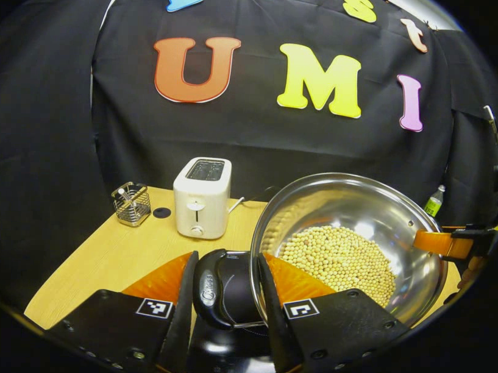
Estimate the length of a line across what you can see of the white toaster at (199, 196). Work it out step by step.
True size ≈ 11.4 cm
Opposite edges: (174, 195), (227, 199)
Size in pixels = sqrt((227 - 174)^2 + (199 - 195)^2) = 53 px
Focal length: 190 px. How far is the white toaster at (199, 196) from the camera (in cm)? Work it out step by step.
Depth = focal length * true size / size in pixels = 190 * 11.4 / 53 = 40.9 cm
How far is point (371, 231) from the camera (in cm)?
20.5
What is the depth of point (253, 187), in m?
0.718
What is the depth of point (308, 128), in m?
0.650
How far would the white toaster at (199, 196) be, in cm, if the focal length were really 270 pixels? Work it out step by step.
Depth = focal length * true size / size in pixels = 270 * 11.4 / 53 = 58.1 cm
